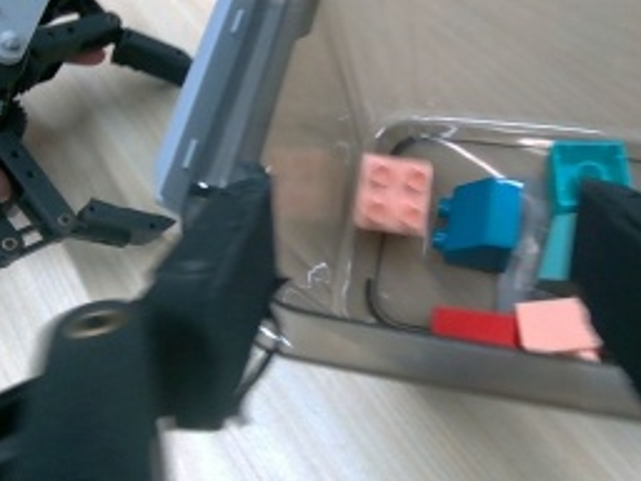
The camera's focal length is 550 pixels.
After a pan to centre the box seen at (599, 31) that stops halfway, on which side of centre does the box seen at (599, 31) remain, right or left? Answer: right
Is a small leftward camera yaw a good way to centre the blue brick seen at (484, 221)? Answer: no
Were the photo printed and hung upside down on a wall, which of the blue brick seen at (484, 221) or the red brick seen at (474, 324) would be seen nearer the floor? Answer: the blue brick
